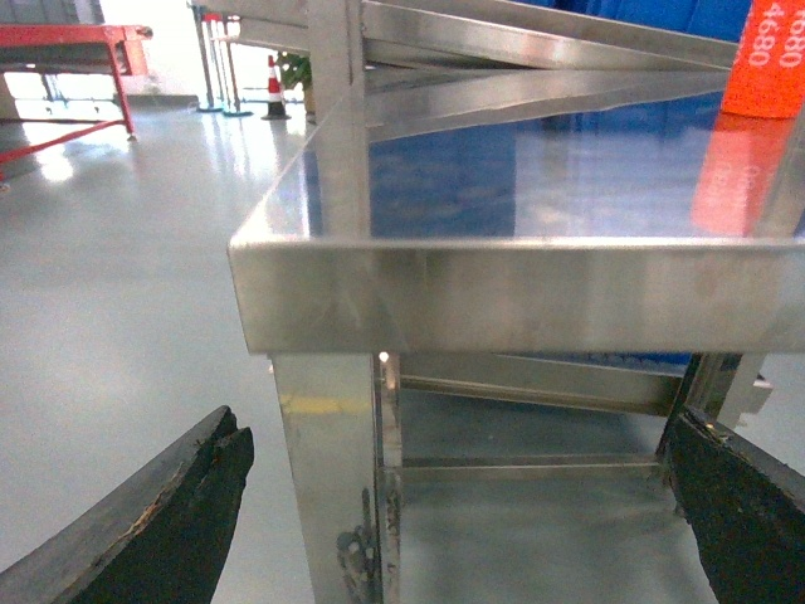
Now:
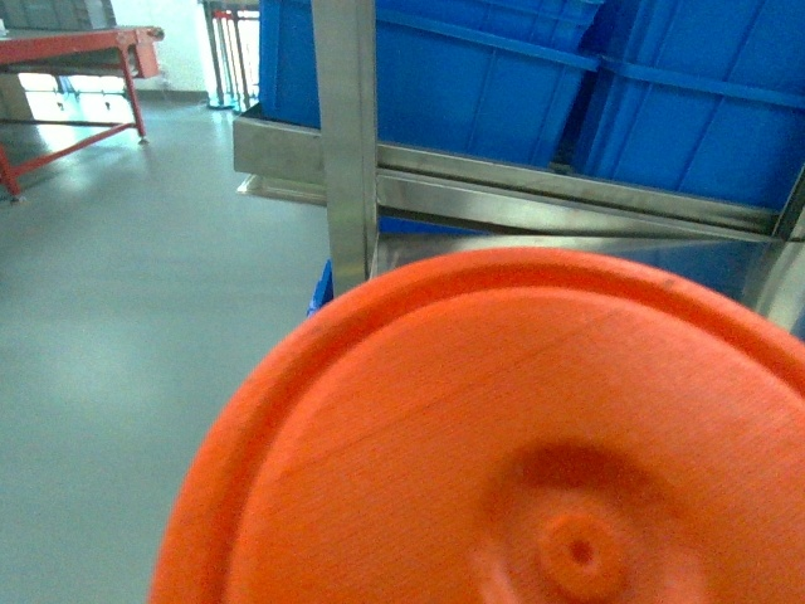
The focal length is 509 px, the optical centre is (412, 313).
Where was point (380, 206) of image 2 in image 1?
[365, 44]
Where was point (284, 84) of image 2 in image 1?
out of view
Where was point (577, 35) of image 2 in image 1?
out of view
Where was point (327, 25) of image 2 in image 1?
out of view
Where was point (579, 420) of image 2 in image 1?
out of view
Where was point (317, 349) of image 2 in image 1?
moved
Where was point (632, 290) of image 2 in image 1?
moved
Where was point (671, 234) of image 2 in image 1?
[680, 72]
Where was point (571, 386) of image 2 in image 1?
out of view
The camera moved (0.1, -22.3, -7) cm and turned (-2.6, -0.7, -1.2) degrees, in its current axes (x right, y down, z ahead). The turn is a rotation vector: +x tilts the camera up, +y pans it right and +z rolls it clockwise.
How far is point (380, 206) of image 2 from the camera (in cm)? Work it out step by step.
In image 1: (365, 44)
Lens distortion: small
With the camera's turn undone = (365, 44) rotated by (2.6, 0.7, 1.2) degrees = (376, 13)
Disparity in y = 13 - 206 = -193 px
Pixels from centre = 13 - 313 = -300 px
Depth = (focal length * move down - pixels from centre * move ahead) / disparity = (509 * (-22.3) - (-300) * (-7)) / (-193) = (-11350.7 - 2100) / (-193) = -13450.7 / (-193) = 69.7 cm
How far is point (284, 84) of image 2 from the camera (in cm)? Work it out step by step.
In image 1: out of view, so can't triangulate
Estimated depth: about 70.0 cm
